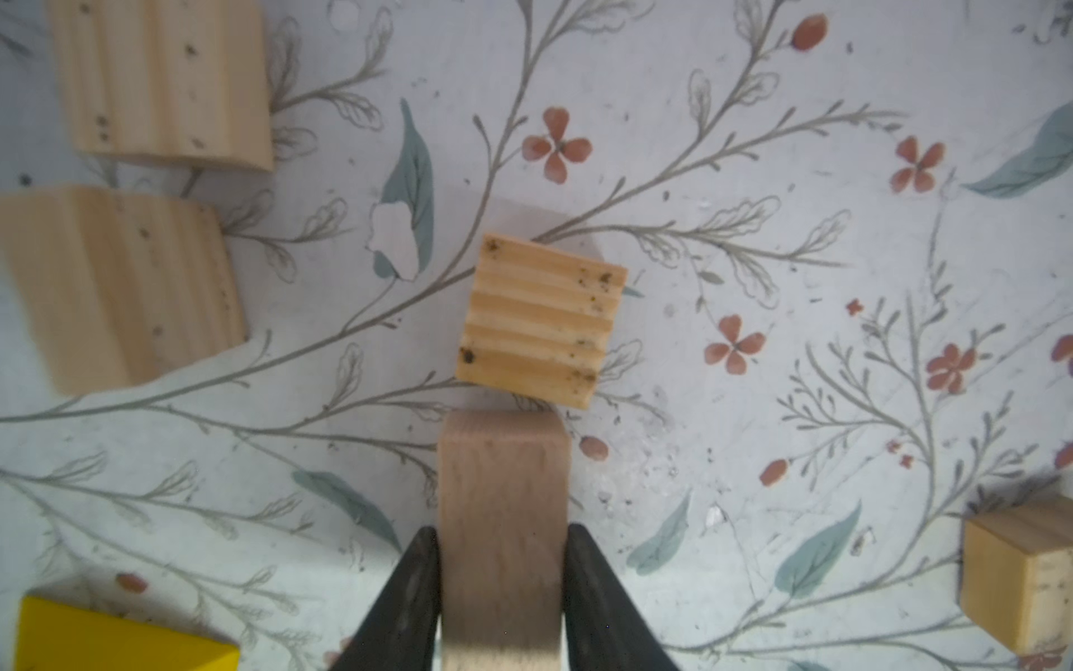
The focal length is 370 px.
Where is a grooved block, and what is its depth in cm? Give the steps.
Position in the image: (543, 320)
Edges: (469, 304), (608, 339)
Size in pixels = √((608 - 469)² + (339 - 304)²) = 143 px
Physical size ≈ 2.9 cm
Depth = focal length × physical size / size in pixels = 370 × 2.9 / 143 = 7.5 cm
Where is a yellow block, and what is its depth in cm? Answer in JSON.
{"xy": [116, 638], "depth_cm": 9.7}
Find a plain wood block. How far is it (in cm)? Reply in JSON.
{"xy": [503, 493], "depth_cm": 8.2}
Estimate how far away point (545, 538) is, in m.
0.083
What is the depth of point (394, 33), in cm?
7.8
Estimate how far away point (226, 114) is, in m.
0.068
